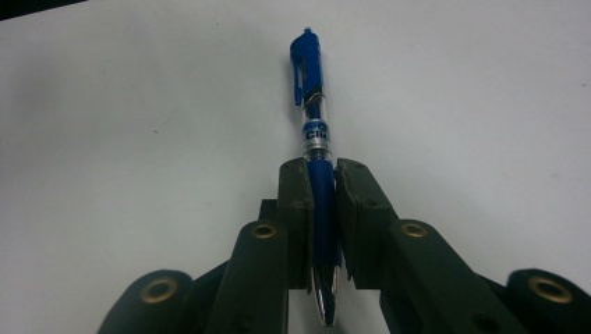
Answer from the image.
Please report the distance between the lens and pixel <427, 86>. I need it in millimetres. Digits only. 152
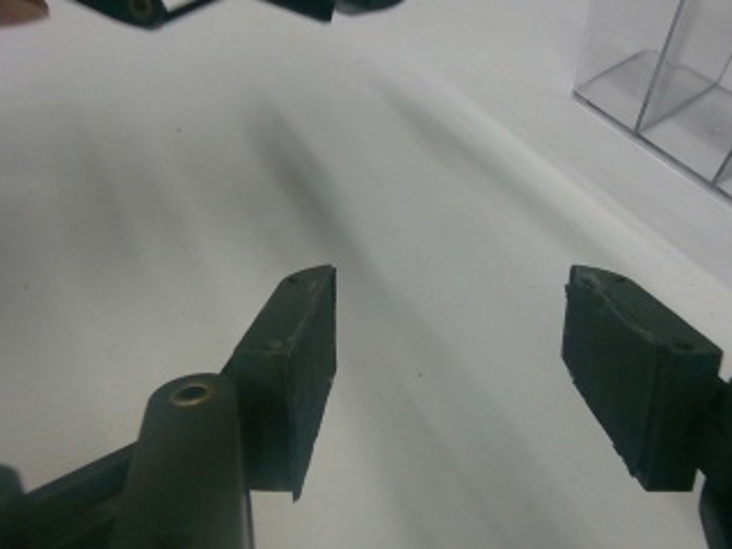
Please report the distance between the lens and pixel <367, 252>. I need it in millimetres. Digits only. 208
